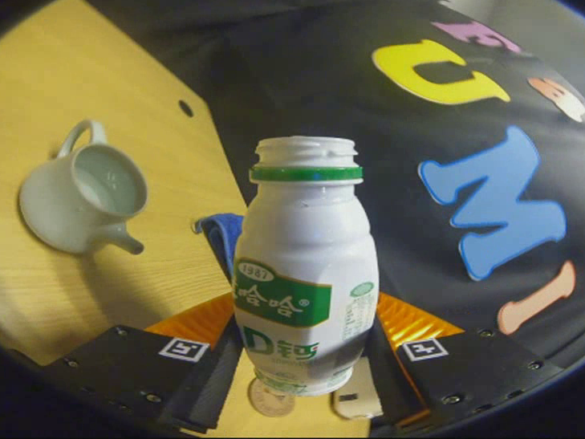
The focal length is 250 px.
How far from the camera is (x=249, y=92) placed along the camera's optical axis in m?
0.55

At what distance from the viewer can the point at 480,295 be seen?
407 millimetres

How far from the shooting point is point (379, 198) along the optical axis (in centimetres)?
47.3

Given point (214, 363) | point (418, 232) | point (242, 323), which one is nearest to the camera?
point (214, 363)

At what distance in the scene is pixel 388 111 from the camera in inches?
18.86

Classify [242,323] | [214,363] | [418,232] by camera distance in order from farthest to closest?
[418,232] → [242,323] → [214,363]

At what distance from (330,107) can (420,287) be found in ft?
1.65

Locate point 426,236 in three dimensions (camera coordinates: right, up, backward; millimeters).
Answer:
(280, -42, -449)

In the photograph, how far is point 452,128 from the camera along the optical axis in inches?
17.81

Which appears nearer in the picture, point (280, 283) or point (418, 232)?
point (280, 283)

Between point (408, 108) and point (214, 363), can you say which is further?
point (408, 108)

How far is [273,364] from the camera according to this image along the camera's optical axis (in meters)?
0.10

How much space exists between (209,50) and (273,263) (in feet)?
2.31

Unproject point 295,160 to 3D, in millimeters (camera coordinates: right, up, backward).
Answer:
(1, 22, -81)

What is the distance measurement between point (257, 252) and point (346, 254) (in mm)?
30

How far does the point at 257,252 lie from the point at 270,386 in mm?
103

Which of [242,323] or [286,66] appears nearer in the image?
[242,323]

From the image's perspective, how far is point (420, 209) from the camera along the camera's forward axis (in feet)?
1.49

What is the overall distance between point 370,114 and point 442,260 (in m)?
0.40

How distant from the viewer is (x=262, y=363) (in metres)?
0.10

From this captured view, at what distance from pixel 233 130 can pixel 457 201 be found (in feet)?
1.89

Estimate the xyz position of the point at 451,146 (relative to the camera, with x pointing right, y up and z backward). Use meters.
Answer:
(0.379, 0.192, -0.453)

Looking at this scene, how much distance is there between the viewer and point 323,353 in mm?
89
